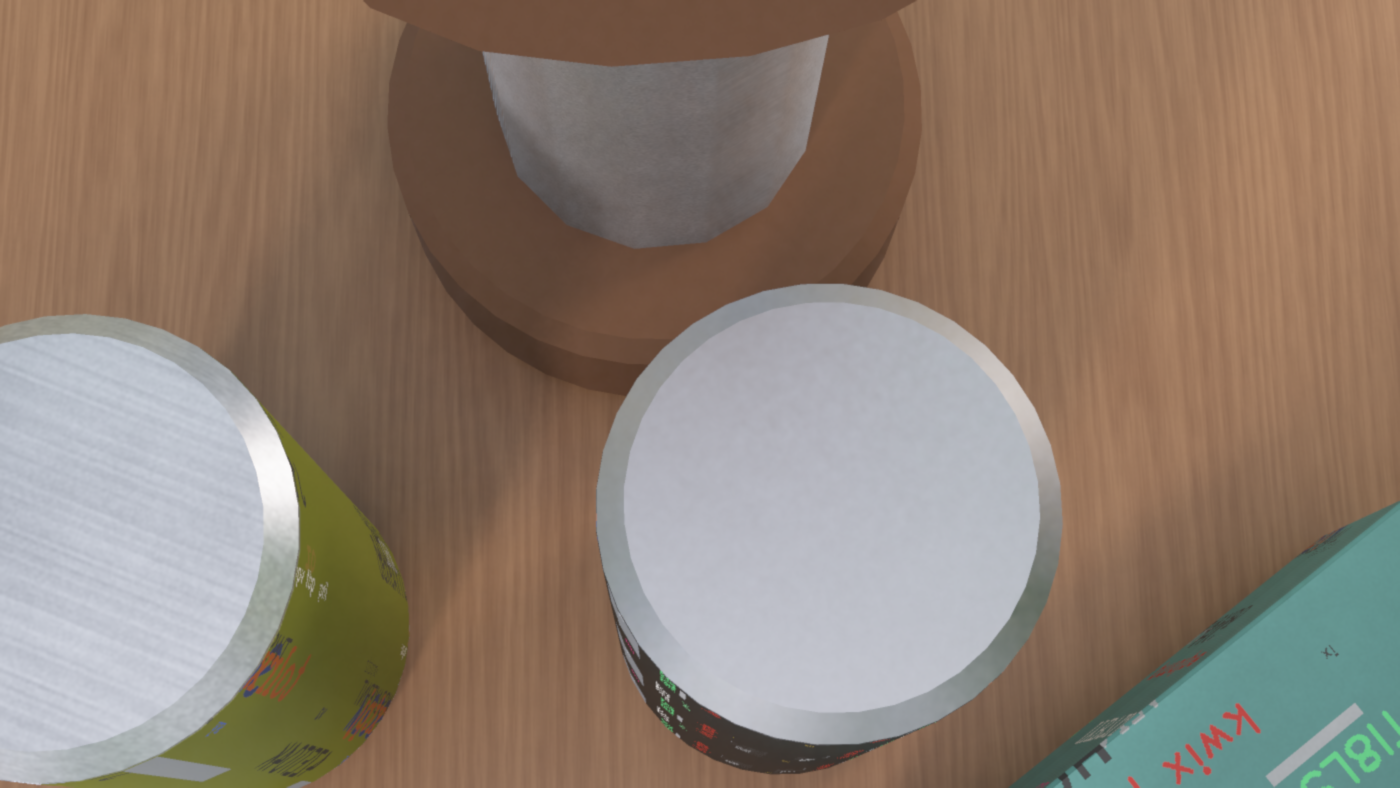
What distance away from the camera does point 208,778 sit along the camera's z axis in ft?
0.953

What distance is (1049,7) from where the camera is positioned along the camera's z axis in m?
0.405

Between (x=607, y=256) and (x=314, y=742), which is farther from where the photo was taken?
(x=607, y=256)

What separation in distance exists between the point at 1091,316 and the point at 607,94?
147 mm

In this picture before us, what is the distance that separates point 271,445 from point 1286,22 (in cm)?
25.8

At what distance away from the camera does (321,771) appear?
13.85 inches

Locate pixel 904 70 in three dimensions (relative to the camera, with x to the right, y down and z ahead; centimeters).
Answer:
(4.1, -6.4, 36.4)

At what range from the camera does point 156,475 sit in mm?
253

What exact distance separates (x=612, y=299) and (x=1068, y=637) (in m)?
0.116

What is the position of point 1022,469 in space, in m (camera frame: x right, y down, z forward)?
(0.045, 0.011, 0.256)

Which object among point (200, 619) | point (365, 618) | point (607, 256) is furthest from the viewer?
point (607, 256)

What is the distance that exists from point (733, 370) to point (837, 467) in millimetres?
20

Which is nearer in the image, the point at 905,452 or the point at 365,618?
the point at 905,452

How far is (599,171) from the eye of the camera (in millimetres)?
318

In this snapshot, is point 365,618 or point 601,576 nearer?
point 365,618

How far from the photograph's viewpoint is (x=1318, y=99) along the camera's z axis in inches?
15.81

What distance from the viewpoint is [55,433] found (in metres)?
0.254

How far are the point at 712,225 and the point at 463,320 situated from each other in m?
0.068

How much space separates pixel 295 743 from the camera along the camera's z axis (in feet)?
1.010

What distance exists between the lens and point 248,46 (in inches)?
15.74

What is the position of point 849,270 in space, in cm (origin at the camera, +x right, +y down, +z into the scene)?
(2.9, -2.4, 35.6)

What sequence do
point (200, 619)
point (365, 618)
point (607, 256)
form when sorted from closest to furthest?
point (200, 619)
point (365, 618)
point (607, 256)

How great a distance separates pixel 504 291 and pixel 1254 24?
0.592 feet
